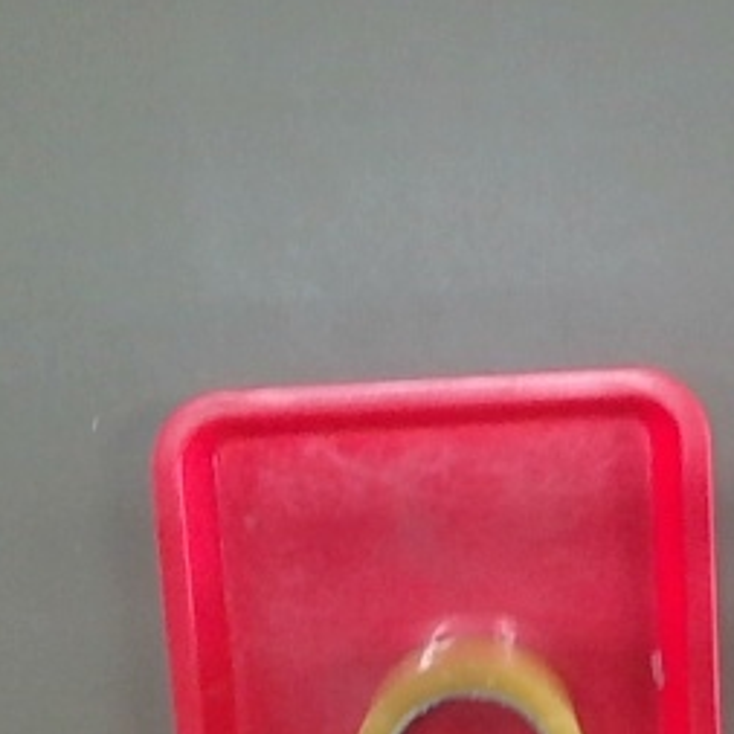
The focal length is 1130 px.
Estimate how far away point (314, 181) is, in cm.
54.6
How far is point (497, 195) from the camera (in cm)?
54.8
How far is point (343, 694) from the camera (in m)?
0.575
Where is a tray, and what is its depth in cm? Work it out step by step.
Position in the image: (271, 538)
Endpoints: (176, 726), (717, 694)
Apparent size = sqrt((717 - 176)**2 + (726 - 694)**2) = 542 px
Physical size ~ 26.6 cm
Depth = focal length * physical size / apparent size = 1130 * 26.6 / 542 = 55.5 cm
